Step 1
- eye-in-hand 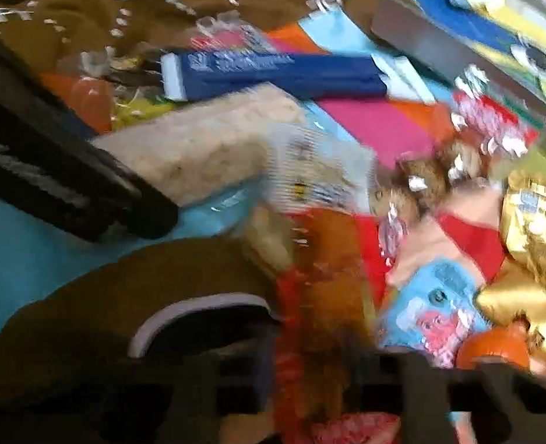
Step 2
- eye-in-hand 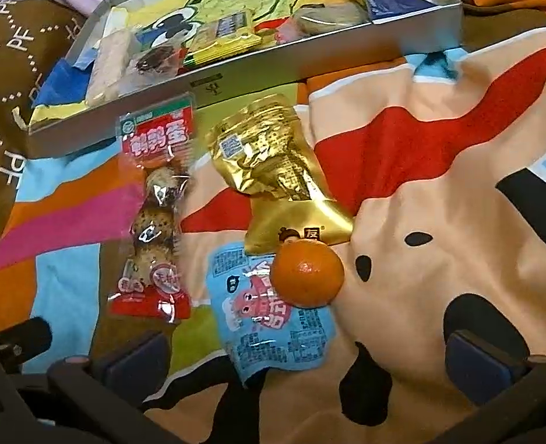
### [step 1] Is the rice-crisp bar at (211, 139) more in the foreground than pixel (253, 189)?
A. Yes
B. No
A. Yes

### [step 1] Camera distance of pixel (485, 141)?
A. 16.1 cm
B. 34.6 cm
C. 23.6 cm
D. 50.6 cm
C. 23.6 cm

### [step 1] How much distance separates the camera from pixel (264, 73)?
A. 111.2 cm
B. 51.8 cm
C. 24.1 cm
C. 24.1 cm

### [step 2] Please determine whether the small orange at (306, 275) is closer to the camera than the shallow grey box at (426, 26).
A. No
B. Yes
B. Yes

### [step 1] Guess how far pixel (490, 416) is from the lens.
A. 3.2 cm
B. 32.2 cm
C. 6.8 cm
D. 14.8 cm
C. 6.8 cm

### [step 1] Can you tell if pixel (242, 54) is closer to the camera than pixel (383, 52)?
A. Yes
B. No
A. Yes

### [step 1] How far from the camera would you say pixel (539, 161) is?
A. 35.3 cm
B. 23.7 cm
B. 23.7 cm

